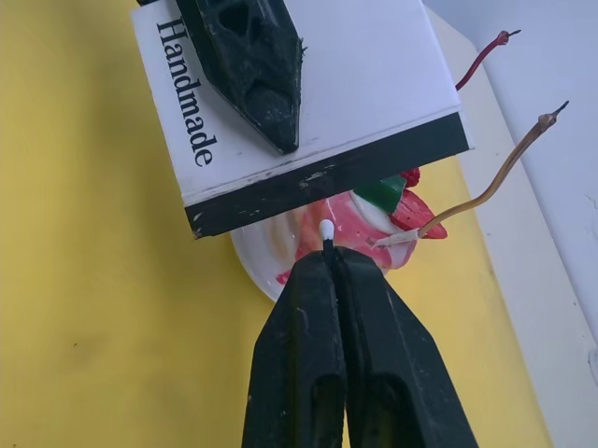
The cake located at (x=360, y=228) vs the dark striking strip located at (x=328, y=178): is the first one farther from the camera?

Yes

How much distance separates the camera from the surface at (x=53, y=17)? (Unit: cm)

~19.9 cm

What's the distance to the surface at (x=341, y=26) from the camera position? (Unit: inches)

~4.3 in

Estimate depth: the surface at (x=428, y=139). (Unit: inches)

~4.3 in

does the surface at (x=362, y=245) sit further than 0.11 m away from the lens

Yes

